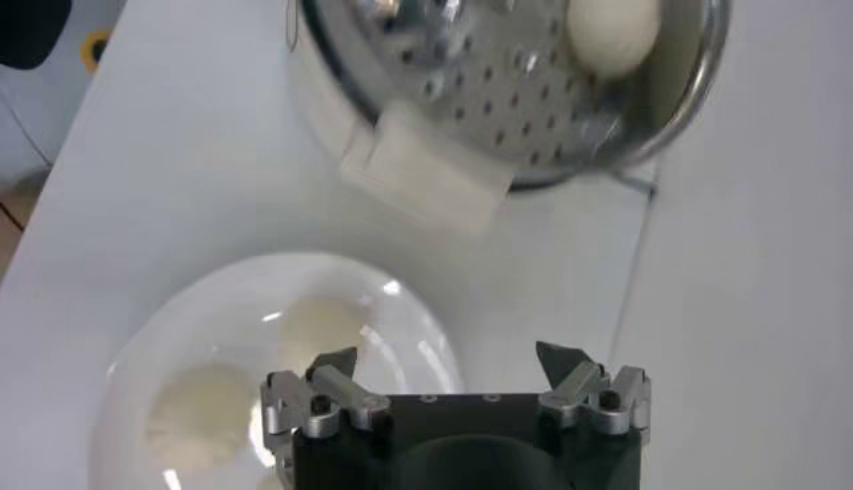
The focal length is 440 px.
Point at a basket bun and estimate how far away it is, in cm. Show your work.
Location: (613, 31)
Edges: (571, 39), (655, 39)
Size in the image = 655 − 571 = 84 px
Actual size ≈ 6.0 cm
Depth = focal length × actual size ÷ size in the image = 440 × 6.0 ÷ 84 = 31.4 cm
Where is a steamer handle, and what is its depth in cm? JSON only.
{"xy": [427, 173], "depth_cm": 24.0}
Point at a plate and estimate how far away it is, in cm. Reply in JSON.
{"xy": [401, 321], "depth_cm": 42.1}
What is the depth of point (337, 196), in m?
0.418
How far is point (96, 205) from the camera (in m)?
0.345
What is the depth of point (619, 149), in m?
0.317
